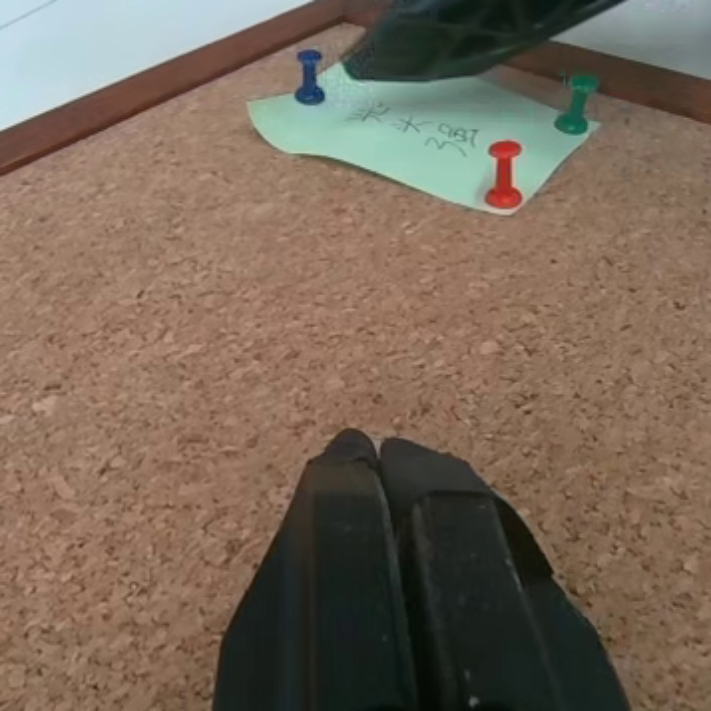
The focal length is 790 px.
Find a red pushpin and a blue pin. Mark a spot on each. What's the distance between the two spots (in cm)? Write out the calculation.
Red pushpin: at (504, 174), depth ≈ 16.1 cm
Blue pin: at (307, 78), depth ≈ 20.5 cm
Gap in the image plane ≈ 5.6 cm
Depth gap = 20.5 − 16.1 = 4.4 cm
Distance = √(gap in the image plane² + depth gap²) = √(5.6² + 4.4²) = 7.1 cm
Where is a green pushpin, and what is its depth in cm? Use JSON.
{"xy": [580, 100], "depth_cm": 18.2}
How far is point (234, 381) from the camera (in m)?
0.132
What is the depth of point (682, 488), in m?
0.110
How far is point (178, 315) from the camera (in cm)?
14.5
